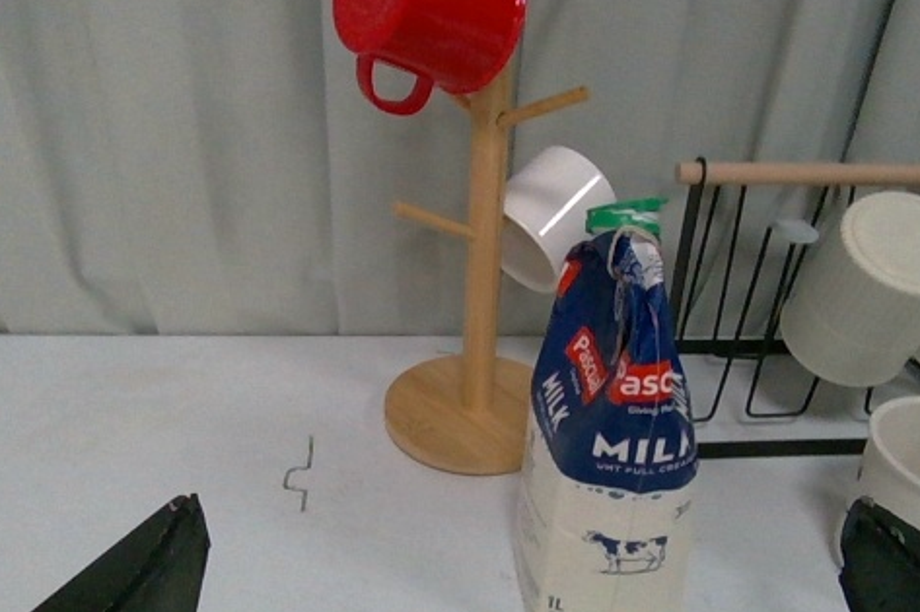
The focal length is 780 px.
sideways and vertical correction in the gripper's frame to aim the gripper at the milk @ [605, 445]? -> 2.3 inches right and 5.0 inches down
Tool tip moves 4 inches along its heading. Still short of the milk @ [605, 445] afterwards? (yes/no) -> Yes
